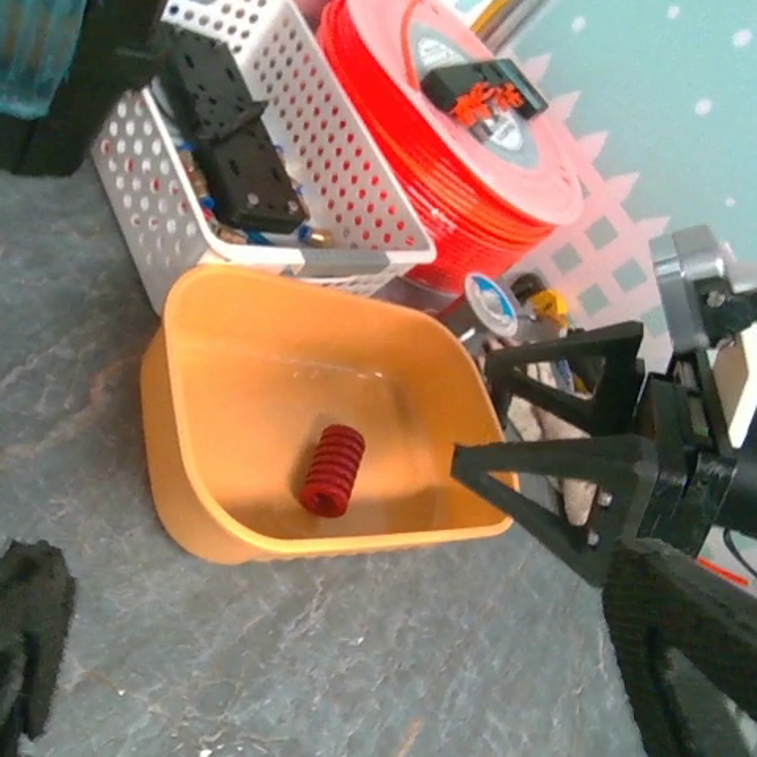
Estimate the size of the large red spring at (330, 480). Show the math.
True size ≈ 5.8 cm
Opposite edges: (319, 514), (348, 427)
Size in the image = sqrt((348 - 319)^2 + (514 - 427)^2) = 92 px
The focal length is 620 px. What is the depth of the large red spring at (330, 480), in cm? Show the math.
Depth = focal length * true size / size in the image = 620 * 5.8 / 92 = 39.1 cm
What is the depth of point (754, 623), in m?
0.069
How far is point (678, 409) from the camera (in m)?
0.251
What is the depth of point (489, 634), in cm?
42.3
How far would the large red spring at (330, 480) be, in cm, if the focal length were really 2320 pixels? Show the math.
Depth = focal length * true size / size in the image = 2320 * 5.8 / 92 = 146.3 cm
